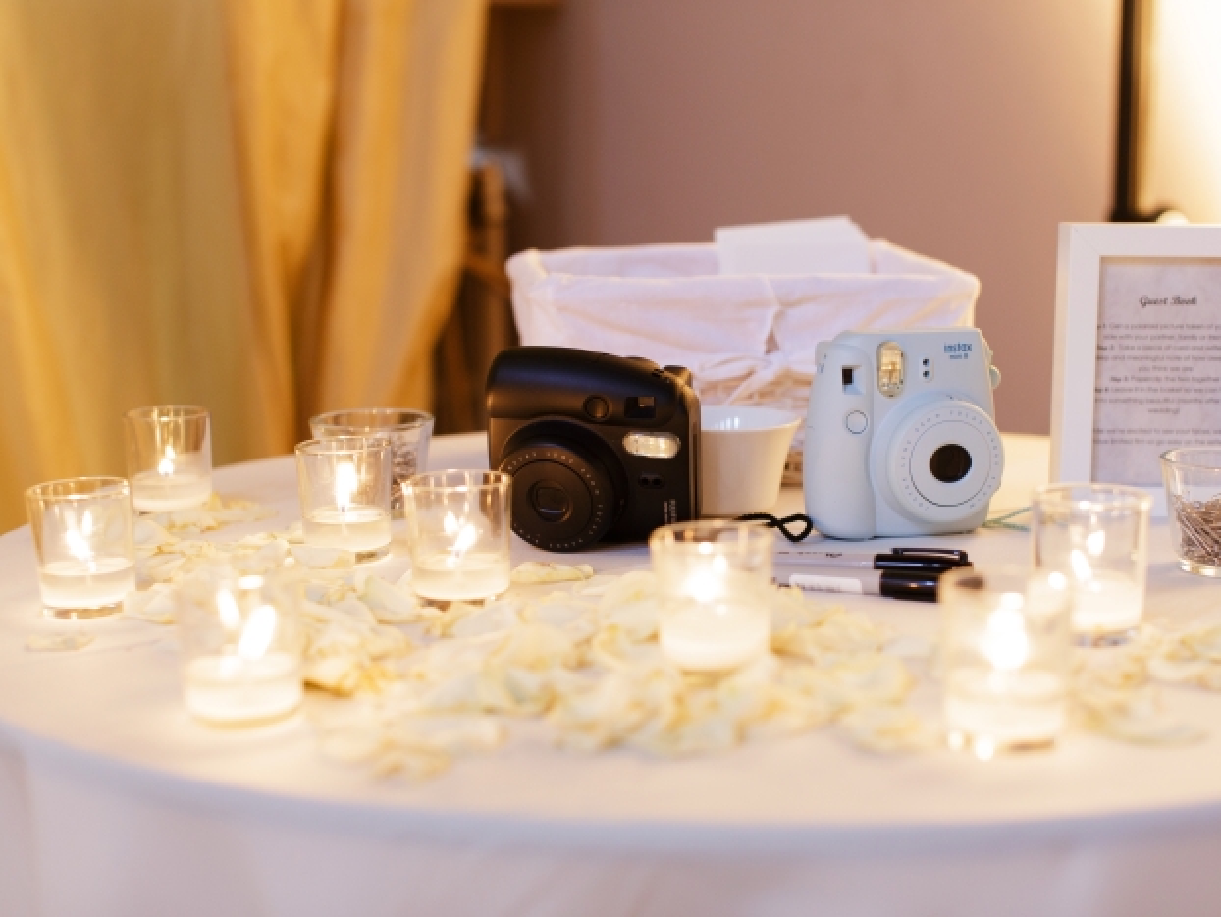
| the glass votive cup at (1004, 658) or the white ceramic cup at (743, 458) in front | the glass votive cup |
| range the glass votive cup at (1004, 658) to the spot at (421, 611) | 11.8 in |
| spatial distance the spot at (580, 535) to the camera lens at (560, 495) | 1.0 in |
